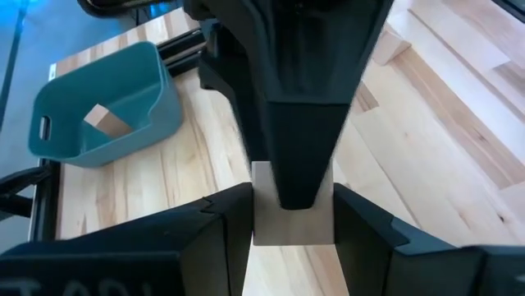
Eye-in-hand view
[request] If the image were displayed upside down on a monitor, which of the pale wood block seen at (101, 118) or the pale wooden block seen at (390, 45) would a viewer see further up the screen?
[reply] The pale wood block.
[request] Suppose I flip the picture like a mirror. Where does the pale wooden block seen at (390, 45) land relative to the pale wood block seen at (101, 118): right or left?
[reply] Left.
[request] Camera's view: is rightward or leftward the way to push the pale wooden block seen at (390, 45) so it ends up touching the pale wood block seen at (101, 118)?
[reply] Leftward.
